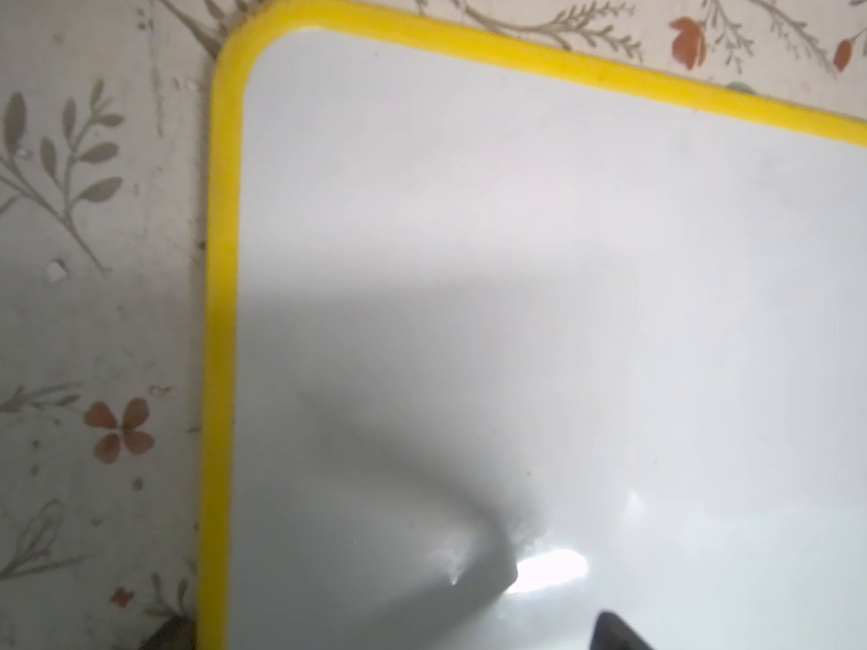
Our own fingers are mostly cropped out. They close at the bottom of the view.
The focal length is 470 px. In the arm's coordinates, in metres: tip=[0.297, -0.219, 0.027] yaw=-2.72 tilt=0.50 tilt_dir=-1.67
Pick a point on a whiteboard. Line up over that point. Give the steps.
Whiteboard: pixel (633, 335)
Spot straight below the gripper: (374, 607)
Error right in the image ≈ 0.064 m
Error up in the image ≈ 0.058 m
Image right, in the arm's axes = (cos(yaw), sin(yaw)) = (cos(-2.72), sin(-2.72)) = (-0.912, -0.409)
Image up, in the arm's axes = (-sin(yaw), cos(yaw)) = (0.409, -0.912)
Move = error right × image right + error up × image up = 0.064 × (-0.912, -0.409) + 0.058 × (0.409, -0.912) = (-0.035, -0.079) m
New position = tip + move = (0.297, -0.219) + (-0.035, -0.079) = (0.262, -0.298) m
Length of the move = √((-0.035)² + (-0.079)²) = 0.086 m
Lined up before moving (within 0.02 m)? 0.086 ≥ 0.02, so no
